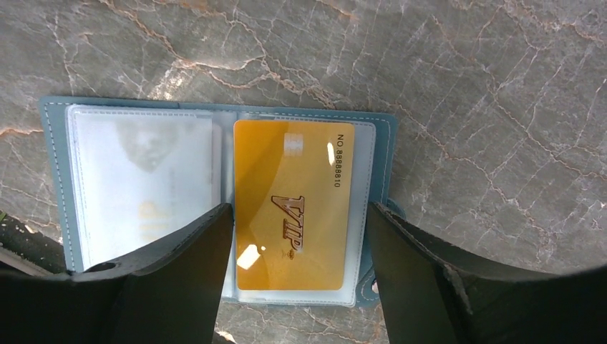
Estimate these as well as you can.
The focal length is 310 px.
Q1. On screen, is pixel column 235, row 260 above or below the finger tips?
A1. below

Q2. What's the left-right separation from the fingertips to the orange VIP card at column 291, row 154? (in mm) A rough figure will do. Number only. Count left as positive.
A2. 3

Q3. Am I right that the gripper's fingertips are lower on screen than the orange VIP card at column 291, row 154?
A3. yes

